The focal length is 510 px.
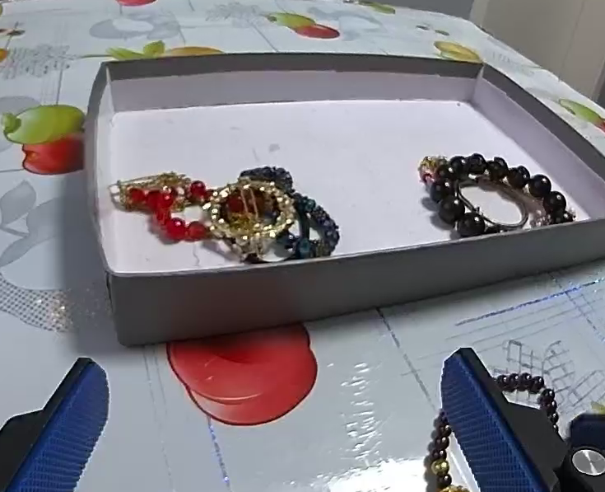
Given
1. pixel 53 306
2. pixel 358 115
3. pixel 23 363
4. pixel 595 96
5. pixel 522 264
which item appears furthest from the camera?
pixel 595 96

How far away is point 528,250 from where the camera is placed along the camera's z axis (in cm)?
22.0

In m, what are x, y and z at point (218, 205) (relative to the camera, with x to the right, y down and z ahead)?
(-0.038, -0.018, 0.229)

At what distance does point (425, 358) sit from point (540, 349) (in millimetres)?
58

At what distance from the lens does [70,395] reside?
0.097 m

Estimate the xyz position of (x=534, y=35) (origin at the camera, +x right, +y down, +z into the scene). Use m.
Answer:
(0.980, -0.864, 1.834)

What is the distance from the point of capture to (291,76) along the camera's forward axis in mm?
329

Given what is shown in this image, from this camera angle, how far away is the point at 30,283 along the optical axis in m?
0.190

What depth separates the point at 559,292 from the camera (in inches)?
9.30

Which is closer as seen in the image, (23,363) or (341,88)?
(23,363)

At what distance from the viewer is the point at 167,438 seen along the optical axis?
0.152 m

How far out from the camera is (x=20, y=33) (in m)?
0.405

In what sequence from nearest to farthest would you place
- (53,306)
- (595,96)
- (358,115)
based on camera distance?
(53,306) < (358,115) < (595,96)

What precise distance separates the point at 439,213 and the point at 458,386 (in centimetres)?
16.3

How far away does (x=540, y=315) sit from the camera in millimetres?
222

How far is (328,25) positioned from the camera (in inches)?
20.34

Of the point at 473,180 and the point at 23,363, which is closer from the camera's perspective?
the point at 23,363

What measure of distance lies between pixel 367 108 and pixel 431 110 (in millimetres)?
54

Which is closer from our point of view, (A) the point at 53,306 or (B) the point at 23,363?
(B) the point at 23,363

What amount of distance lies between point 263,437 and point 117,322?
63mm

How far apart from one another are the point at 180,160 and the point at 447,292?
0.156 metres

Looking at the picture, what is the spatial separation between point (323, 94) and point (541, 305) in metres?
0.206

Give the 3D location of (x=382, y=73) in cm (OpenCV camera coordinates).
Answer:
(5.9, -12.4, 35.1)
